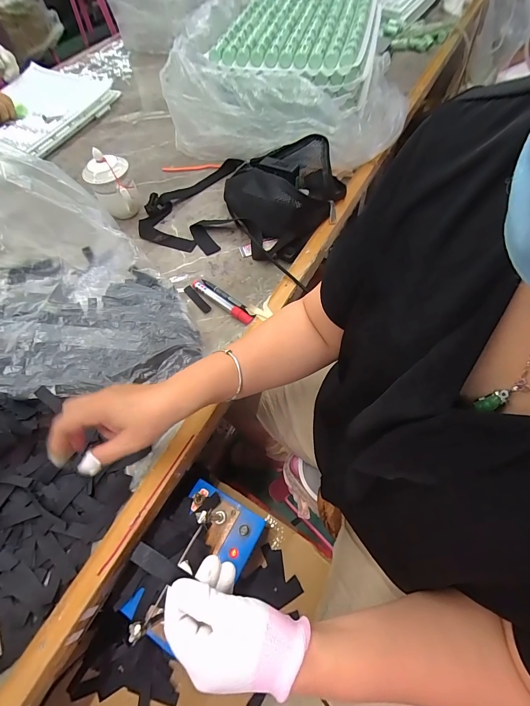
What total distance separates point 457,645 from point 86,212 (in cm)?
75.6

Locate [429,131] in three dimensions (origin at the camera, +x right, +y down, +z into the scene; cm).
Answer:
(10.9, -14.8, 21.3)

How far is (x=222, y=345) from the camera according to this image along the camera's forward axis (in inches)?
19.82

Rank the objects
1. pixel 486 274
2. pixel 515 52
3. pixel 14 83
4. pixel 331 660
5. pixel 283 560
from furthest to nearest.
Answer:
pixel 515 52 > pixel 14 83 > pixel 283 560 > pixel 331 660 > pixel 486 274

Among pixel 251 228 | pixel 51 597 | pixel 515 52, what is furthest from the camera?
pixel 515 52

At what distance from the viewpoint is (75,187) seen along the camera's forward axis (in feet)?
1.906

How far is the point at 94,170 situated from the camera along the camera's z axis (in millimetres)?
597

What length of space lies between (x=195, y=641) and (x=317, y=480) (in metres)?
0.369

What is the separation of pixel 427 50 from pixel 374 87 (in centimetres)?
48.5

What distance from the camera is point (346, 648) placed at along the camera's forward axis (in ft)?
0.864

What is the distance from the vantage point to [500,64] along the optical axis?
4.620 ft

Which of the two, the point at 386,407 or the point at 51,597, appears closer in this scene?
the point at 386,407

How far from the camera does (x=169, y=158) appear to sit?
0.816 meters

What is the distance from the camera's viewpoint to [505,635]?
25.8 centimetres

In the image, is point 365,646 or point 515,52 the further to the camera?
point 515,52

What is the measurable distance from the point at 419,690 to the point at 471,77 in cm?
203.0

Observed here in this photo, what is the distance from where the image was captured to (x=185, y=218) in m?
0.674

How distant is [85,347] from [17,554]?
273mm

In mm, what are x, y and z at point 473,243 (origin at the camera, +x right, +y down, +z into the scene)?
(129, -68, 198)

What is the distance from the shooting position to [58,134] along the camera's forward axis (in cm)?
84.0

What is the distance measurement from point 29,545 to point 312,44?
96.8 centimetres

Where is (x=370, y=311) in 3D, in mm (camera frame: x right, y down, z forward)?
(92, -36, 279)
